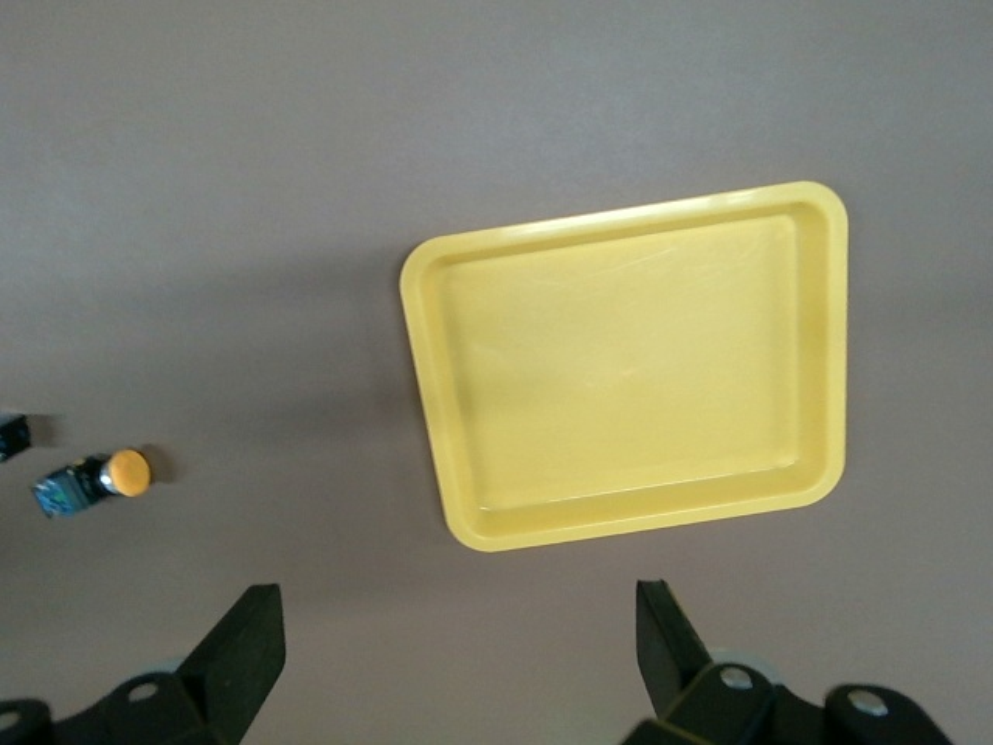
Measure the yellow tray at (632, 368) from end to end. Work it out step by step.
Actual size ≈ 33.4 cm
Endpoints: (424, 401), (844, 336)
Size in pixels = √((844 − 424)² + (401 − 336)²) = 425 px
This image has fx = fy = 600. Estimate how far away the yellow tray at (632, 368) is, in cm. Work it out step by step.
Distance = focal length × actual size / size in pixels = 600 × 33.4 / 425 = 47.2 cm
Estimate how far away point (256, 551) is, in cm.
53.6
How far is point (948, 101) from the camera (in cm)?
43.9
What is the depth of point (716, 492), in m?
0.513
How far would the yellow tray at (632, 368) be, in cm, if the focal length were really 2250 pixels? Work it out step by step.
Distance = focal length × actual size / size in pixels = 2250 × 33.4 / 425 = 176.8 cm
